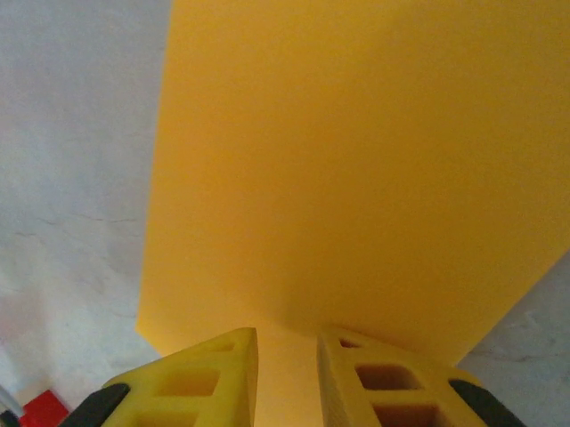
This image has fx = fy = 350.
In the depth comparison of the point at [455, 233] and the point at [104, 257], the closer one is the point at [455, 233].
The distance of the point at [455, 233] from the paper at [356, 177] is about 2.4 centimeters.
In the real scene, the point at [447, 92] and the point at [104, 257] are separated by 15.4 centimeters, point to point.
